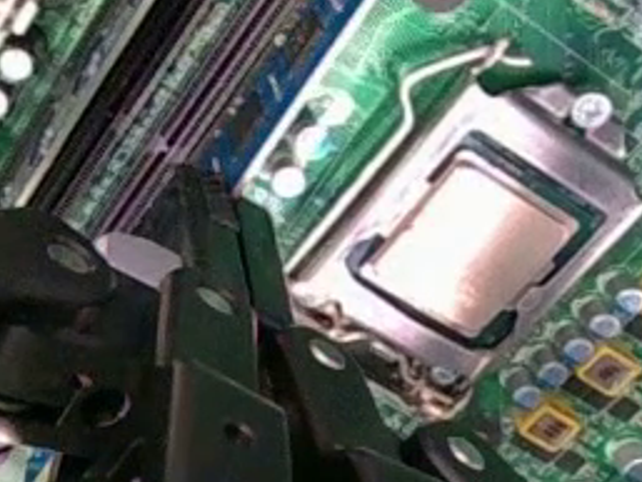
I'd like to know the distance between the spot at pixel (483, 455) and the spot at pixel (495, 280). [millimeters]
84 millimeters.
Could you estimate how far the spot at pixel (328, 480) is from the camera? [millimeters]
107 millimeters.
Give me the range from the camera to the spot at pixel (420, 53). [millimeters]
192 millimeters.
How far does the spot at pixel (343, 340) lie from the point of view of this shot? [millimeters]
216 millimeters.
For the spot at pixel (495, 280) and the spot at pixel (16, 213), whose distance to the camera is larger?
The spot at pixel (495, 280).
